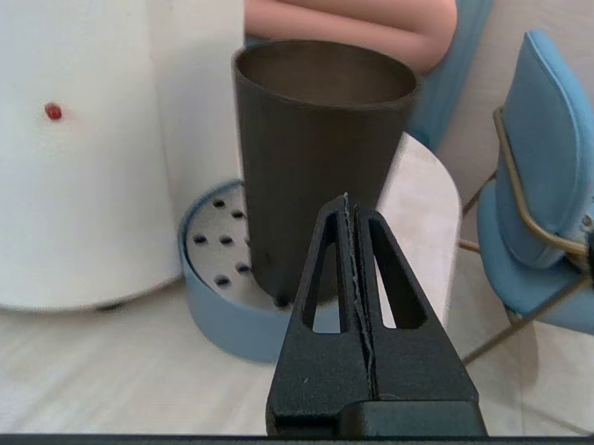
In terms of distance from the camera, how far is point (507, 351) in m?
1.174

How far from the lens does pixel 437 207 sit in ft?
1.273

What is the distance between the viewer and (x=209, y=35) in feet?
0.669

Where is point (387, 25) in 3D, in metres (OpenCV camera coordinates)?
(0.233, -0.507, 1.017)

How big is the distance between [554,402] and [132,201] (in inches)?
50.22

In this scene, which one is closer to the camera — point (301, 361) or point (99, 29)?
point (301, 361)

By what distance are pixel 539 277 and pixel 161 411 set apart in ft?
2.599

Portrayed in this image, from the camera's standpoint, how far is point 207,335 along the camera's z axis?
257mm

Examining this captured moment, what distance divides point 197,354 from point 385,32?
1.004m

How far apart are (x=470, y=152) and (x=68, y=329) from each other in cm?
125.6

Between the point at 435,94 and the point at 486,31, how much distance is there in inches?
8.04

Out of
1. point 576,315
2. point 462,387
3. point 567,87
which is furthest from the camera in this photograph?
point 576,315

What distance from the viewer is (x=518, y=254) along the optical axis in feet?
2.576

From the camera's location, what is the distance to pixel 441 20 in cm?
99.0

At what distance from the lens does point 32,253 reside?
0.730ft

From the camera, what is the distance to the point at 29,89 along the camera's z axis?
6.48 inches

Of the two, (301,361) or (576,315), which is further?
(576,315)

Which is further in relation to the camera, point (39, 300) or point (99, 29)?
point (39, 300)

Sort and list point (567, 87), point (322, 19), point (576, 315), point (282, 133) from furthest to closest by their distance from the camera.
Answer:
point (322, 19) > point (576, 315) > point (567, 87) > point (282, 133)

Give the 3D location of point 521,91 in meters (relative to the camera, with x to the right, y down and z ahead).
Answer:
(0.456, -0.266, 0.791)

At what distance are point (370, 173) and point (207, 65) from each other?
0.109 meters

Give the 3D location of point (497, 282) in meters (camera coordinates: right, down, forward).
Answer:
(0.453, 0.134, 0.883)

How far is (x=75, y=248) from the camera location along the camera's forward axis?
225 millimetres
